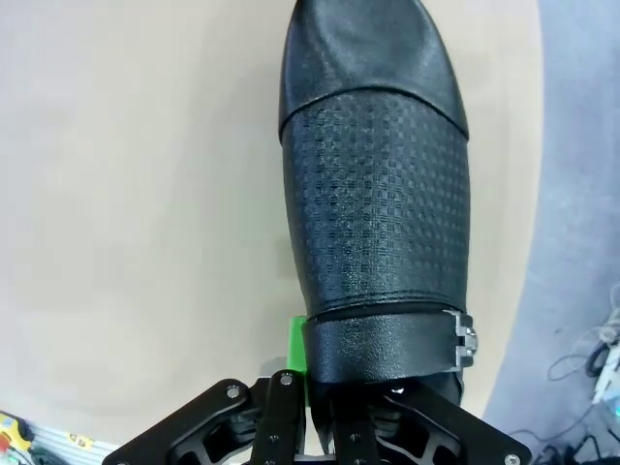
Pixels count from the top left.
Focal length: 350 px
(1) I'm checking: the surface at (129, 98) further than 4.3 in from the camera?
Solution: Yes.
(2) From the camera, how far is the surface at (558, 65)? Give it in inches. A rough figure will do. Digits only.
Solution: 36
(3) Find the depth of the surface at (46, 439). Give it in inches. A rough figure will do. Digits only.
Solution: 21
(4) Camera-to-surface at (462, 65) range? Give it in inches. A rough figure will do. Digits only.
Solution: 7
